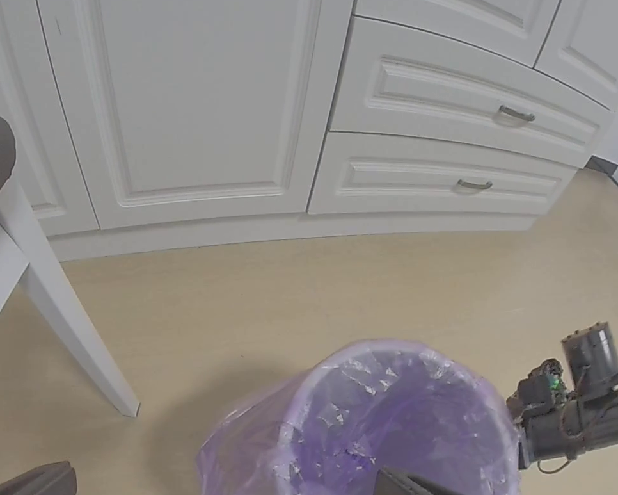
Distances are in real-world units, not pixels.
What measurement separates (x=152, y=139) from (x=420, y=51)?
0.435 m

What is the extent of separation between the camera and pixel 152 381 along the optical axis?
1.476ft

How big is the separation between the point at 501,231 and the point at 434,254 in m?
0.335

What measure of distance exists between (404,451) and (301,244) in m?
0.485

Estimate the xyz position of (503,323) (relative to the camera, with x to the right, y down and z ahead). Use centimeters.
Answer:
(45.3, 15.4, 71.9)

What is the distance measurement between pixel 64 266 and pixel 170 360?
32.4 cm

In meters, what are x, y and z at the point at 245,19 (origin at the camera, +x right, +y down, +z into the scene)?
(-0.066, -0.300, 0.394)

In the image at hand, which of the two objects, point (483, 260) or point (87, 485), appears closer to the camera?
point (87, 485)

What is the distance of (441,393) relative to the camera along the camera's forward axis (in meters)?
0.320

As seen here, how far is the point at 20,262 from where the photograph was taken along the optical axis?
0.156 meters

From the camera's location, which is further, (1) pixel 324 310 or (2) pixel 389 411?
(1) pixel 324 310

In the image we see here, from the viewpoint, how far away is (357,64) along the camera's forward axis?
48.8 cm

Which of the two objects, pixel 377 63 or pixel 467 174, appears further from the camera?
pixel 467 174

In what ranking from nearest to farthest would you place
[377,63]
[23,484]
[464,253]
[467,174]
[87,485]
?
[23,484], [87,485], [377,63], [467,174], [464,253]

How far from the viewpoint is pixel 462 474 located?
0.279 meters

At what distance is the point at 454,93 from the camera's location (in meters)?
0.573

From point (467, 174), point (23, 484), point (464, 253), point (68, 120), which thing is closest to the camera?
point (23, 484)

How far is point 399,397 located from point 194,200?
453mm

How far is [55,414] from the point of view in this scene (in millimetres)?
363

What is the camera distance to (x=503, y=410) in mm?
294

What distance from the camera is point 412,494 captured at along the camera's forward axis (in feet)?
0.231

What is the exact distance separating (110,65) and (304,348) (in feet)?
1.721

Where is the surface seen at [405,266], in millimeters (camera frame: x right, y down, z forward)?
(221, 38, 768)
